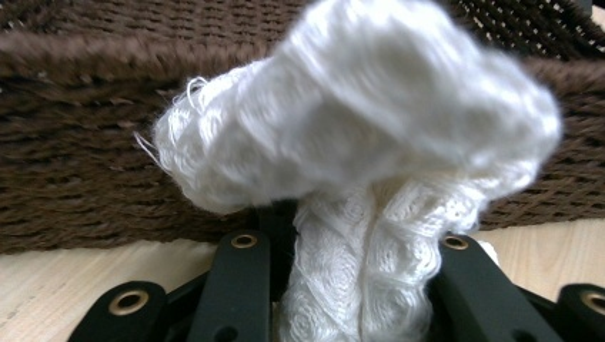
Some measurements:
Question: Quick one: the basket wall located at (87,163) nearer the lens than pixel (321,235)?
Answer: No

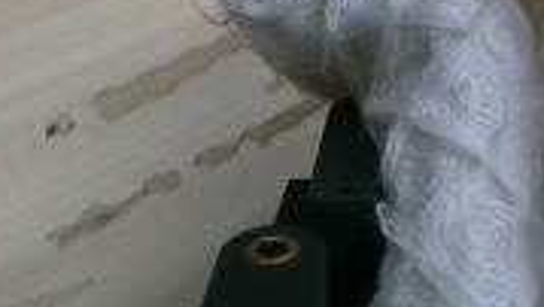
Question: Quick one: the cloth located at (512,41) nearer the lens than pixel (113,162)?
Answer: Yes

